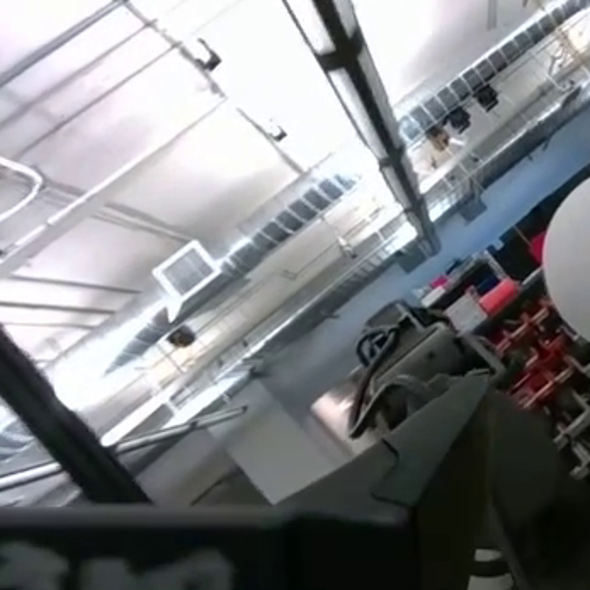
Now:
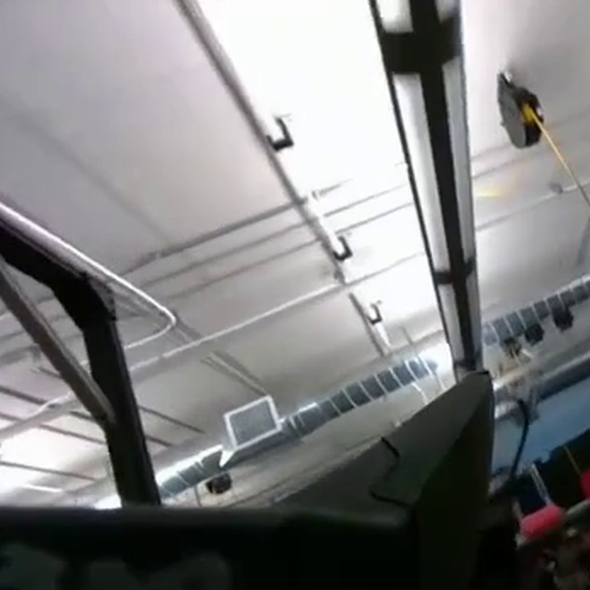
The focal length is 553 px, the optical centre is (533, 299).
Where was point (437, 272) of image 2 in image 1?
[322, 55]
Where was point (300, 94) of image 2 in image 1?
out of view
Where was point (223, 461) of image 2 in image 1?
[172, 316]
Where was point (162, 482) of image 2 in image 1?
[121, 348]
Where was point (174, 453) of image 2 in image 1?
[119, 318]
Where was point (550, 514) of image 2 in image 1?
[506, 287]
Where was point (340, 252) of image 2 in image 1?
[206, 58]
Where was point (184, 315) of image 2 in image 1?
[49, 170]
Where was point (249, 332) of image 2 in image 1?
[138, 175]
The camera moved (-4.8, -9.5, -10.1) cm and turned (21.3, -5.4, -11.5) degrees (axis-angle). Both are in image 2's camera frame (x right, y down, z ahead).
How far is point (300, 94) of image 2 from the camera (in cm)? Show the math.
Match in image 1: out of view, so can't triangulate
Estimated depth ≈ 228.8 cm
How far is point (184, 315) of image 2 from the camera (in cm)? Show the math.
Match in image 1: (49, 170)
Lens distortion: too large to triangulate
Estimated depth ≈ 305.6 cm
